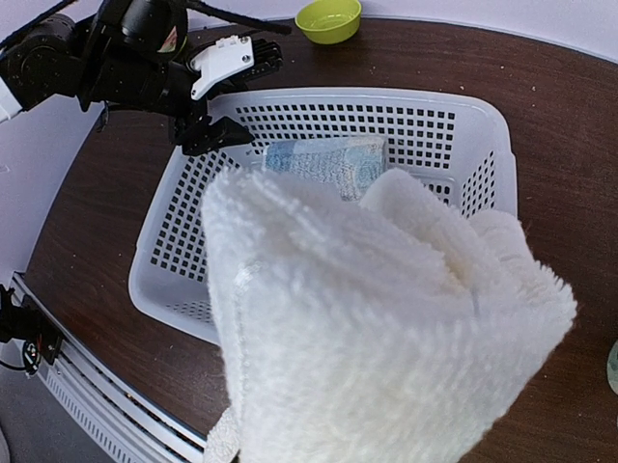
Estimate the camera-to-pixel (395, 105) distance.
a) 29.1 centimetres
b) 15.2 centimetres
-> a)
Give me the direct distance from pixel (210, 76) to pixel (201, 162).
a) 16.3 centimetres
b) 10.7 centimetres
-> b)
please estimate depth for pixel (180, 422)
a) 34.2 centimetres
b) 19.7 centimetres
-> a)
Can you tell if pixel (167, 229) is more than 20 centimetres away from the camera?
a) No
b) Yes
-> b)
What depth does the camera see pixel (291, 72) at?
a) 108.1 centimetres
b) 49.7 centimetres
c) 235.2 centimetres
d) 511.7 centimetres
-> b)
